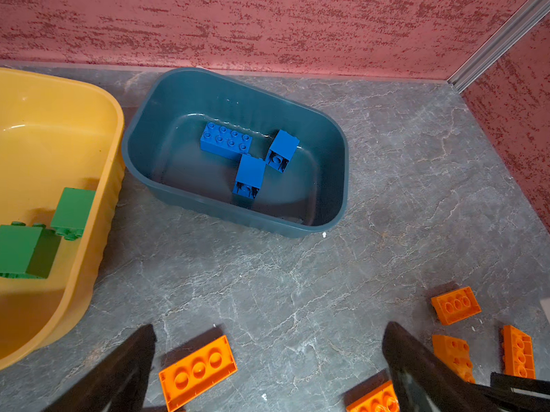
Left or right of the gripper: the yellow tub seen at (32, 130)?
left
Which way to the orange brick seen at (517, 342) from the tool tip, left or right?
right
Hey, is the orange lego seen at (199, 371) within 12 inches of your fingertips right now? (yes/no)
yes
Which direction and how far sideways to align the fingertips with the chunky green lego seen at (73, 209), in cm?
left by 18 centimetres
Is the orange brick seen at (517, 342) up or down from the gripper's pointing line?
down
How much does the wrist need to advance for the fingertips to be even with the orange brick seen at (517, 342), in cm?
13 centimetres
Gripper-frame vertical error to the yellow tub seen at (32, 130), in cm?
up by 4 centimetres
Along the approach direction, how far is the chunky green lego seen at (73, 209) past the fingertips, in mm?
137 millimetres
